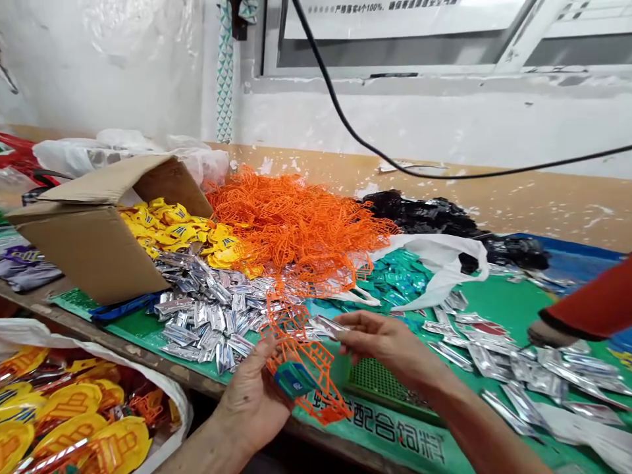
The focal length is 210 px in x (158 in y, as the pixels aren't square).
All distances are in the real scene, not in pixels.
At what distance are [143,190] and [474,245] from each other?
837 millimetres

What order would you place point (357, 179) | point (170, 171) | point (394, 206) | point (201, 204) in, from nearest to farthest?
1. point (170, 171)
2. point (201, 204)
3. point (394, 206)
4. point (357, 179)

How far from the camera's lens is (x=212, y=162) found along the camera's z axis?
0.640 meters

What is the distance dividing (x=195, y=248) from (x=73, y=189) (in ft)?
0.900

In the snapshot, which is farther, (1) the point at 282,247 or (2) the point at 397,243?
(2) the point at 397,243

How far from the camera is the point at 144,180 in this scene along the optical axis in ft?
1.527

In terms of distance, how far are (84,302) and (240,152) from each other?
2.950 ft

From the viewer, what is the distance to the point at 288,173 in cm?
92.5

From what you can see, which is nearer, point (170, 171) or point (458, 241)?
point (170, 171)

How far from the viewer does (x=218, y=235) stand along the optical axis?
0.538 metres

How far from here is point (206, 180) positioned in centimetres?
64.6

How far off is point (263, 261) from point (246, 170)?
1.581 feet

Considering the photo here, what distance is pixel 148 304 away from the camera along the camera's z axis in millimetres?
332

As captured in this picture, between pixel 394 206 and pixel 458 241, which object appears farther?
pixel 394 206

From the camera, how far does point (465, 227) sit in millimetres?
774

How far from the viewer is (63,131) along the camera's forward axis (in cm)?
93.4

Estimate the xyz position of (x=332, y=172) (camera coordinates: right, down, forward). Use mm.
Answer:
(59, -354, 909)

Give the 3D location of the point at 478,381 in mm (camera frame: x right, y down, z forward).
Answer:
(241, 296, 374)

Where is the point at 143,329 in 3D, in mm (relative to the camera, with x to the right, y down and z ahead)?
(-295, 213, 302)

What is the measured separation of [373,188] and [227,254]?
0.693 metres

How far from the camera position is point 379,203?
0.807 m

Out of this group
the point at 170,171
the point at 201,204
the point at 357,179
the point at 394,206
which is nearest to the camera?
the point at 170,171

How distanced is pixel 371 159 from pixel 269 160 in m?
0.413
